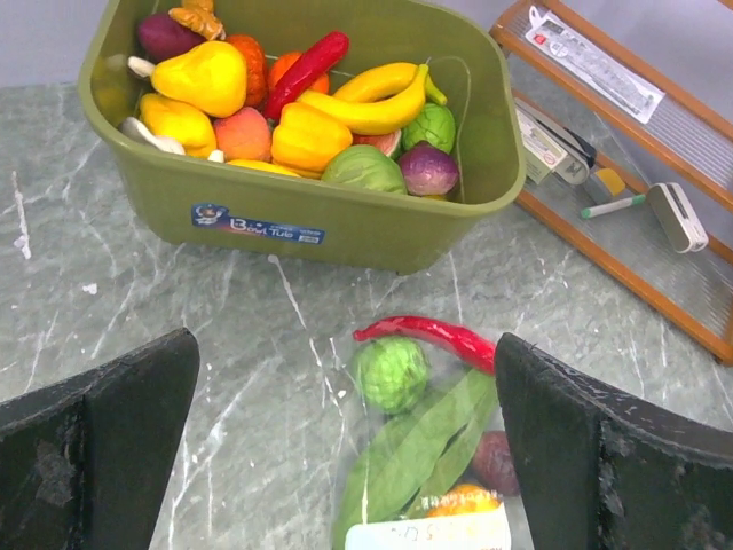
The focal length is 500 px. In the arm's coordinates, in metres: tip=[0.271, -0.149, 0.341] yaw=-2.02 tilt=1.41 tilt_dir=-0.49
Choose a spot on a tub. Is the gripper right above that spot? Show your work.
Tub: pixel (315, 219)
Spot straight below the gripper: (258, 482)
Offset right in the picture ≈ 0.018 m
Offset up in the picture ≈ 0.202 m
Picture right, in the arm's axes = (cos(yaw), sin(yaw)) = (cos(-2.02), sin(-2.02)) = (-0.434, -0.901)
Picture up, in the arm's axes = (-sin(yaw), cos(yaw)) = (0.901, -0.434)
Move = offset right × picture right + offset up × picture up = 0.018 × (-0.434, -0.901) + 0.202 × (0.901, -0.434) = (0.174, -0.104) m
New position = tip + move = (0.271, -0.149) + (0.174, -0.104) = (0.445, -0.253) m
Distance to move = √(0.174² + (-0.104)²) = 0.203 m
Lined up (within 0.02 m)? 0.203 ≥ 0.02, so no
